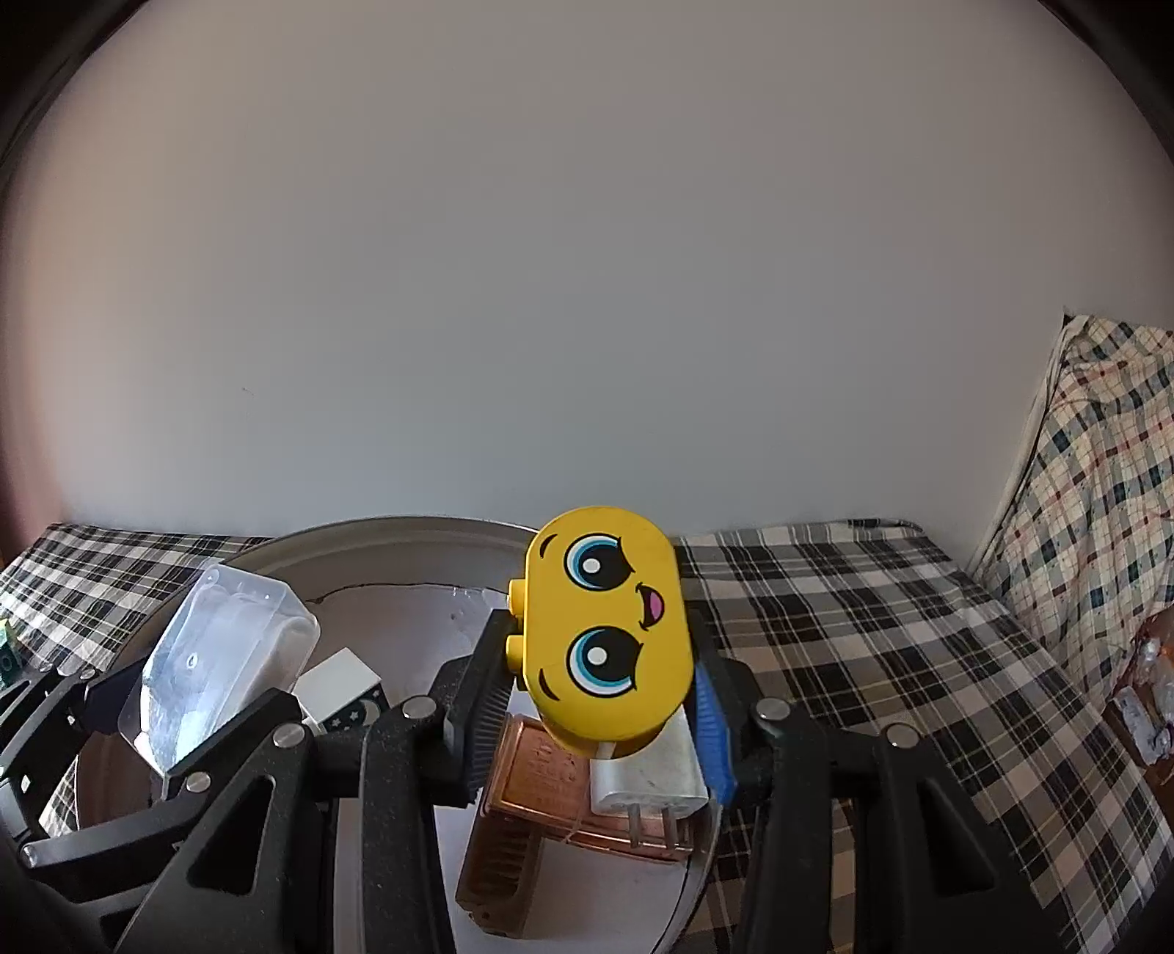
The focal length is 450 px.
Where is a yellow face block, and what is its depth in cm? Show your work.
Location: (601, 654)
Edges: (509, 644), (684, 613)
Span in pixels = sqrt((684 - 509)**2 + (644 - 613)**2) = 178 px
True span ~ 4.1 cm
Distance = focal length * true span / span in pixels = 450 * 4.1 / 178 = 10.4 cm
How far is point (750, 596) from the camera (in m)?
0.30
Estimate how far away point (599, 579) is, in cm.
10.7
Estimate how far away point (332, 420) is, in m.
0.30
